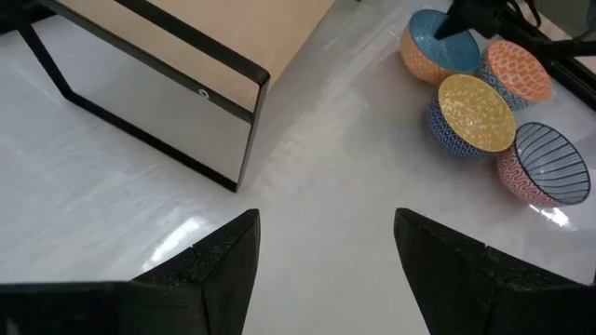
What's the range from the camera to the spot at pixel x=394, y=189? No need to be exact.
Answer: 38 centimetres.
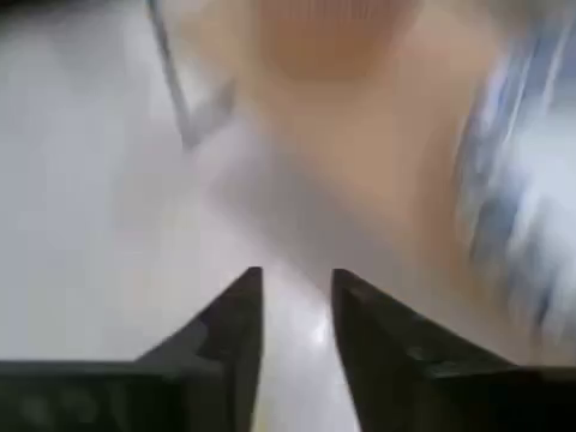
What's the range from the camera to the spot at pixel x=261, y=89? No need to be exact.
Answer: 29 centimetres.
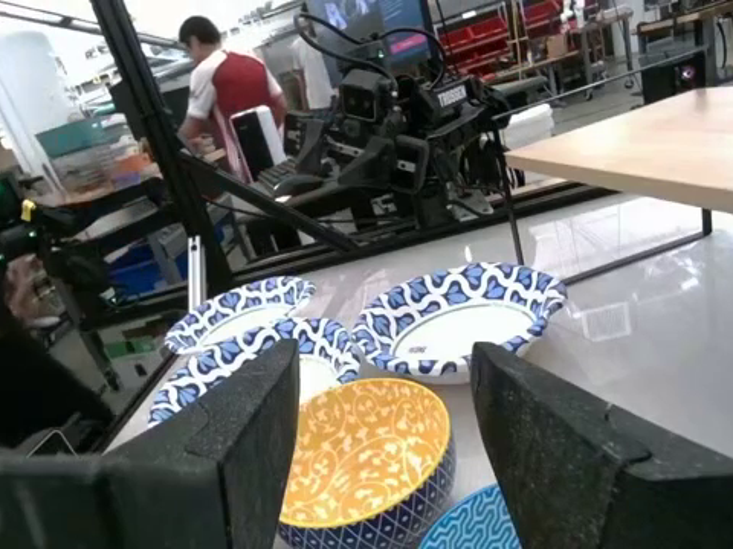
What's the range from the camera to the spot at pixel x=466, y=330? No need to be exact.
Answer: 47 centimetres.
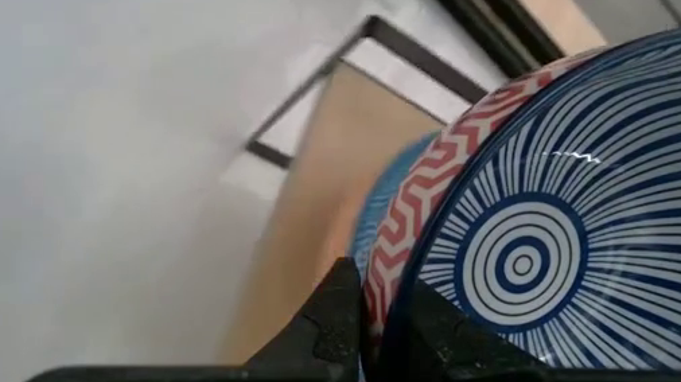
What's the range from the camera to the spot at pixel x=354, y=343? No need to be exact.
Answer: 6 centimetres.
